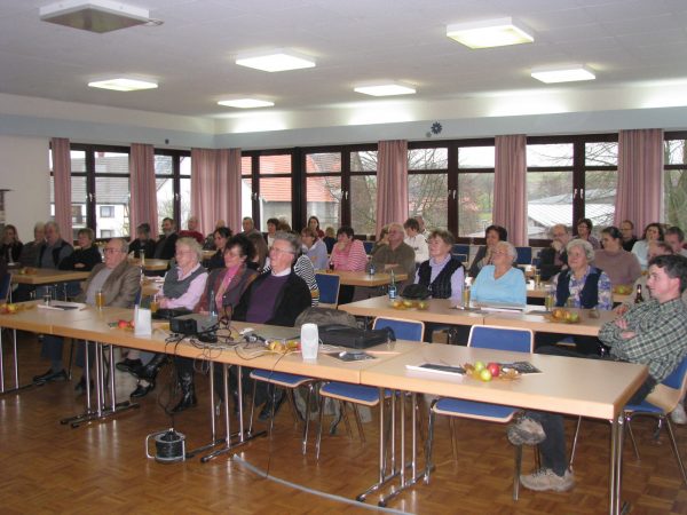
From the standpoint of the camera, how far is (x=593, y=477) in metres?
3.95

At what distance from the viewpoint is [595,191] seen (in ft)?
35.9

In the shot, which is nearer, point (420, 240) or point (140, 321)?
point (140, 321)

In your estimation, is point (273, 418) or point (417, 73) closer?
point (273, 418)

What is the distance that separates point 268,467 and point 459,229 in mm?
8542

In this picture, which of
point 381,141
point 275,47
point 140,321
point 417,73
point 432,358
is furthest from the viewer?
point 381,141

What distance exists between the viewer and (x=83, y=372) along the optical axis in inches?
241

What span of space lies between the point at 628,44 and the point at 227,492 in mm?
5859

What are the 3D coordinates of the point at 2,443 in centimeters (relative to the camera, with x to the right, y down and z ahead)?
(-222, 121, 461)

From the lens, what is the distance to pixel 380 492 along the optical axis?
148 inches

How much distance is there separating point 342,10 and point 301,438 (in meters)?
3.40

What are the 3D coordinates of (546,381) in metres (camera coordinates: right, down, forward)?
(0.90, 0.55, 3.13)

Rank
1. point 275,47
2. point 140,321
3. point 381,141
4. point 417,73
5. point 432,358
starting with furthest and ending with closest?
point 381,141 → point 417,73 → point 275,47 → point 140,321 → point 432,358

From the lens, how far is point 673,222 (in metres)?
10.5

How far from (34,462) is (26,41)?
4.44m

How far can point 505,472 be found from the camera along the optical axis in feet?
13.3

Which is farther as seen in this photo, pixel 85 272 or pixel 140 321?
pixel 85 272

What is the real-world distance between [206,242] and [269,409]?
739 cm

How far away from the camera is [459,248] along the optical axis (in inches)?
459

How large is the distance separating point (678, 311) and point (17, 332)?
7489mm

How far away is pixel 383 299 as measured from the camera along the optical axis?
6.01 metres

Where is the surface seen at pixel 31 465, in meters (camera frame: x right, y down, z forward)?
(-1.87, 1.24, 4.23)

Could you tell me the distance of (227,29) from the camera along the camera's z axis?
6352 millimetres
